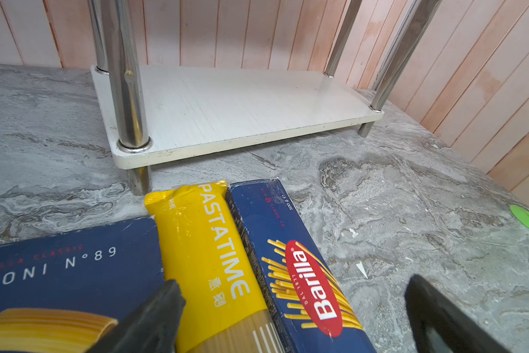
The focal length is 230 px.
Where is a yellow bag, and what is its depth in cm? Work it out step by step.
Location: (202, 251)
Opposite edges: (190, 185), (221, 330)
Apparent size = sqrt((221 - 190)^2 + (330 - 185)^2) = 148 px
Actual size: about 14.1 cm
Depth = focal length * actual size / apparent size = 230 * 14.1 / 148 = 21.9 cm
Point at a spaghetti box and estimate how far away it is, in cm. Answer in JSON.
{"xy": [316, 322], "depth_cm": 18.9}
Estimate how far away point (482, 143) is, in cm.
66.8
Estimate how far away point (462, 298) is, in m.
0.30
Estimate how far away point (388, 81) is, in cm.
47.2
